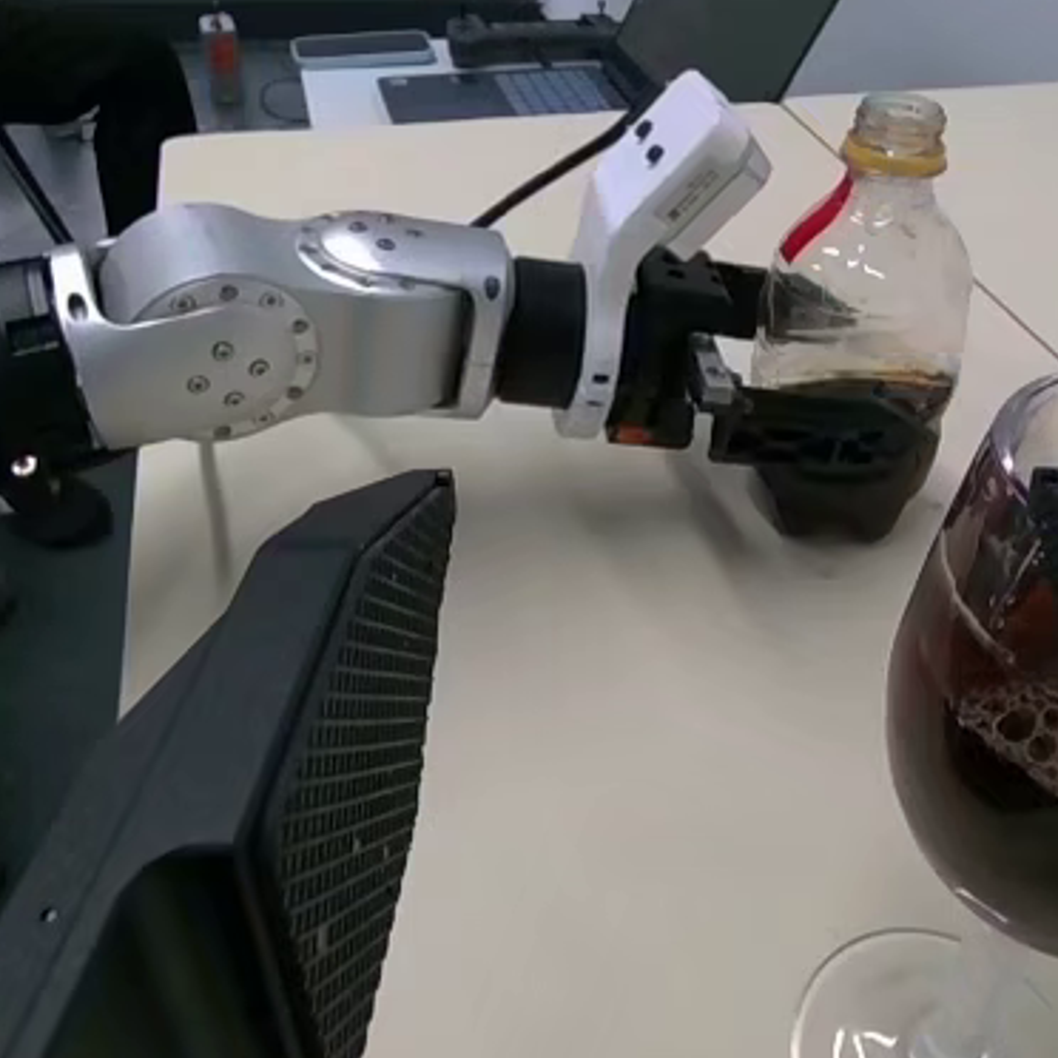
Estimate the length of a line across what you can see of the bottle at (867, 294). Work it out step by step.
True size ~ 15.5 cm
Edges: (832, 532), (898, 93)
Size in pixels = sqrt((898 - 832)**2 + (532 - 93)**2) = 444 px
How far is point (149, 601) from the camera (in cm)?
36.4
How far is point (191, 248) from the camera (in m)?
0.30
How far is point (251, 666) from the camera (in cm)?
6.7
